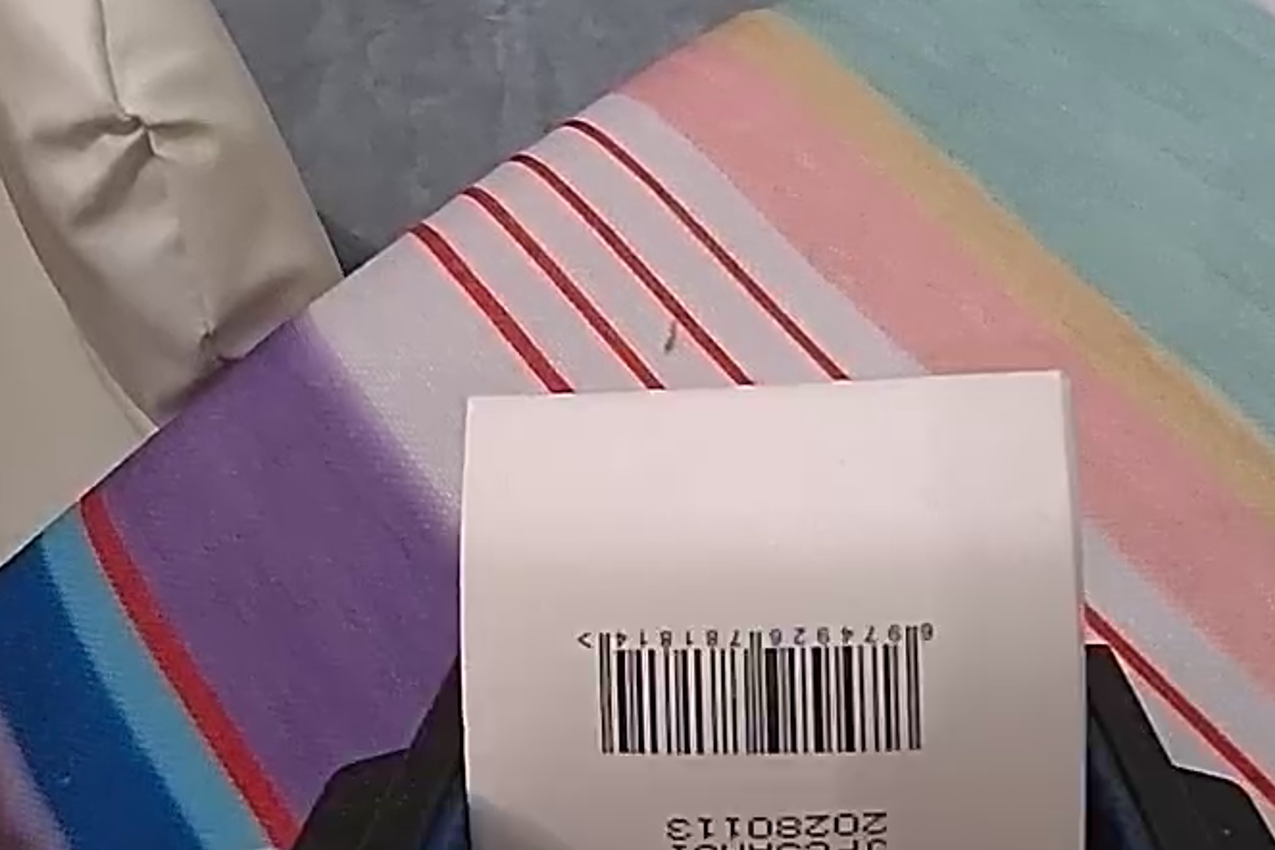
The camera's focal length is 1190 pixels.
max dimension of the barcode located at (x=841, y=689): 0.025m
